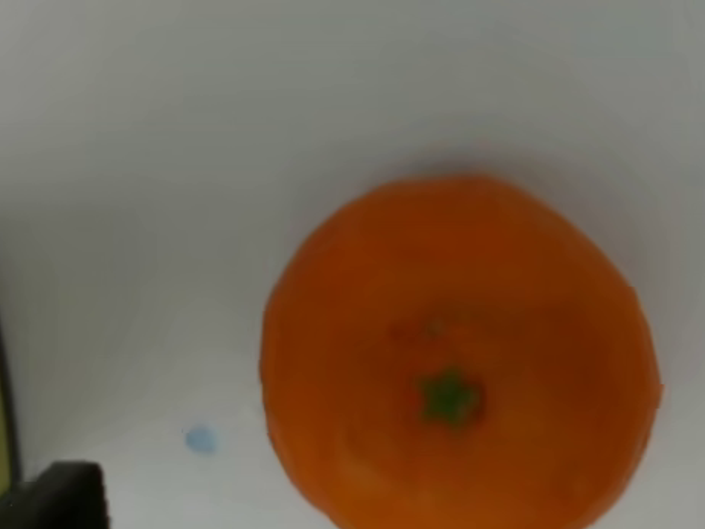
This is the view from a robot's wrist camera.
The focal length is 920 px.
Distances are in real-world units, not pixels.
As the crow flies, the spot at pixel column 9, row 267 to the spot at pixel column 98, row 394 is 0.036 m.
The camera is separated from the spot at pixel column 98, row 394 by 0.222 m.
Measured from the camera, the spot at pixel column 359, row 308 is 0.168 m away.
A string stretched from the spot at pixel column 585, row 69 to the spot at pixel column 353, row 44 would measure 0.052 m.
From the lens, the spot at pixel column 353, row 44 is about 0.208 m away.
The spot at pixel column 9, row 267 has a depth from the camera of 0.219 m.
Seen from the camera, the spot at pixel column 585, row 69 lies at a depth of 0.206 m.
